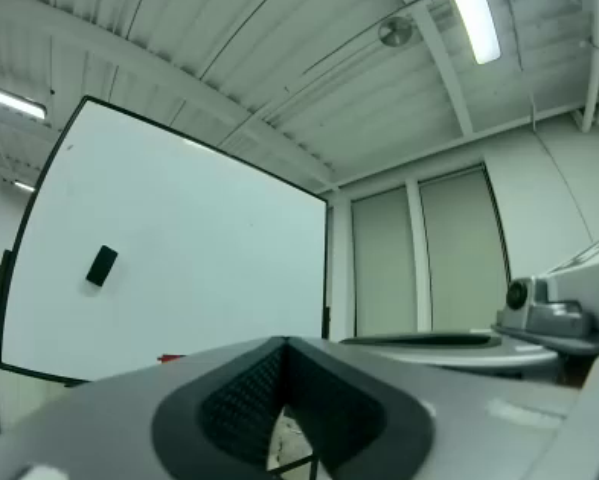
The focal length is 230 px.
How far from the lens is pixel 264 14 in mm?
1029

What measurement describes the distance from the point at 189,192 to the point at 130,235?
225mm

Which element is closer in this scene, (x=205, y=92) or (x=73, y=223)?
(x=73, y=223)

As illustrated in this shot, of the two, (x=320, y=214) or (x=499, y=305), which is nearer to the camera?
(x=320, y=214)

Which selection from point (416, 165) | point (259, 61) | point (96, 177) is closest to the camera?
point (96, 177)

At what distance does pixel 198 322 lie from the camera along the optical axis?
0.632 meters

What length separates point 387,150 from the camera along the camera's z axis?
2248 millimetres

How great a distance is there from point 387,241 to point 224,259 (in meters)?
2.062

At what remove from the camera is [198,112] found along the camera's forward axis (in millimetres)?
1768

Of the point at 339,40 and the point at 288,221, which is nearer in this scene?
the point at 288,221

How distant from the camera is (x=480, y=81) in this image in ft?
4.243

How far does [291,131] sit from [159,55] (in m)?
1.314

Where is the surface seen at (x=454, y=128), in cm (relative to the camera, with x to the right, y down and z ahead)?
(150.8, -105.2, 184.8)

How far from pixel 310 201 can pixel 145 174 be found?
68.2cm

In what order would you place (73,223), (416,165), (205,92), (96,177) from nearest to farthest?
(73,223) < (96,177) < (205,92) < (416,165)

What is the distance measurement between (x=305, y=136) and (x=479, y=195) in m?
1.785

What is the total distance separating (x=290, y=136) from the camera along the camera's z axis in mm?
2147

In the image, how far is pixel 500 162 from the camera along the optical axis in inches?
66.29

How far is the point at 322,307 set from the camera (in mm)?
978

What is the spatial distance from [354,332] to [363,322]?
149mm

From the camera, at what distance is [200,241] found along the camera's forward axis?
67.7 centimetres

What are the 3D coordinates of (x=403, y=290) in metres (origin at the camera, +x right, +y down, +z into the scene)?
(1.026, 0.504, 2.168)

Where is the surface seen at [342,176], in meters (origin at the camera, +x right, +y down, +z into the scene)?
(0.512, -0.762, 2.659)
